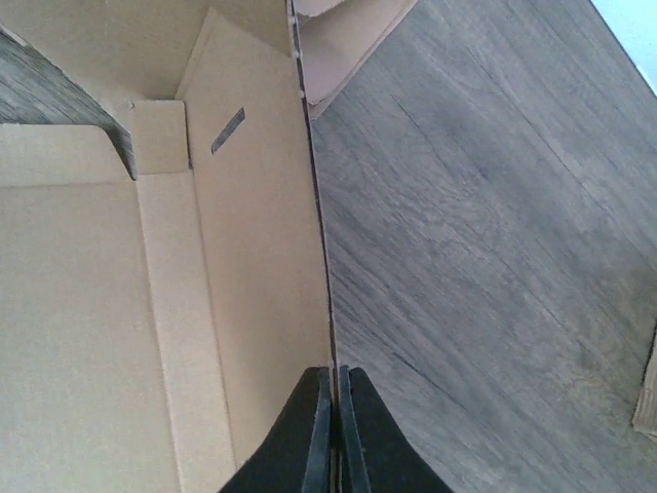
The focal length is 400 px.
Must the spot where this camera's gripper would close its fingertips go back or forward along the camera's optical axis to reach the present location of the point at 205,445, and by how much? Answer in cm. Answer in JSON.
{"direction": "forward", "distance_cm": 10.9}

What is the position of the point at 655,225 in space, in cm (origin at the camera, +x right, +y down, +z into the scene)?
(33.8, -2.2, 40.8)

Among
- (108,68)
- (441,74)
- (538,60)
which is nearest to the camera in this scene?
(108,68)

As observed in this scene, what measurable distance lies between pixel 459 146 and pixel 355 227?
4.45 inches

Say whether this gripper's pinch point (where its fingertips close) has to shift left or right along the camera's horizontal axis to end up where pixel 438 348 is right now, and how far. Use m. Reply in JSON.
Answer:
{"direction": "right", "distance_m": 0.077}

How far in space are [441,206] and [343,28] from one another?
0.139m

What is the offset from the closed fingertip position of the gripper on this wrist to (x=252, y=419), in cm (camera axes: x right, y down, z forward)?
(-3.5, 4.4, 8.6)

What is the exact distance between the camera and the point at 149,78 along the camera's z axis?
0.630 ft

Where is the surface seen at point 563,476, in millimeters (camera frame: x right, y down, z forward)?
(192, 186, 321)

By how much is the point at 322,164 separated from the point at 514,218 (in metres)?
0.172

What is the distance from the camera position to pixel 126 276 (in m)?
0.195

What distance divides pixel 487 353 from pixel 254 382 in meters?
0.199

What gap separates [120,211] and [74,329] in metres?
0.059

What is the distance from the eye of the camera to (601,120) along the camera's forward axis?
385 millimetres

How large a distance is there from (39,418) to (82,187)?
0.107 metres

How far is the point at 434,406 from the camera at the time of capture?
0.275 meters

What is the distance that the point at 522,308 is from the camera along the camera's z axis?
318 mm

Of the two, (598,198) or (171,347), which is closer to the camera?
(171,347)

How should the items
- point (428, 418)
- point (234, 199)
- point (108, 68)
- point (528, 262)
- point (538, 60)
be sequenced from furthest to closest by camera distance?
point (538, 60)
point (528, 262)
point (428, 418)
point (108, 68)
point (234, 199)

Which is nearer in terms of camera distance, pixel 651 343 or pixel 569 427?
pixel 569 427

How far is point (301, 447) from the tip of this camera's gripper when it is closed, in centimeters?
3.6

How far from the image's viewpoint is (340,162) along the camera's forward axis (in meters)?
0.260

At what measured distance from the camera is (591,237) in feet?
1.190

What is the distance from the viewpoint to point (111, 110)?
203mm

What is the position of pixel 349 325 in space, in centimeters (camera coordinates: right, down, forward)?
(1.5, 5.0, 25.4)

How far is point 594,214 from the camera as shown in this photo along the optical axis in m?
0.368

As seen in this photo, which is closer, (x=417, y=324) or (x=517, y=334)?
(x=417, y=324)
